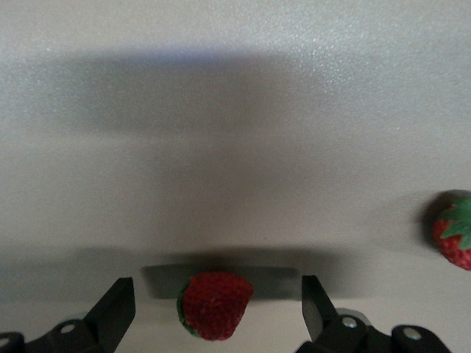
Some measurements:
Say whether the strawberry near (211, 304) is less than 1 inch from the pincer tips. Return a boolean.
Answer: False
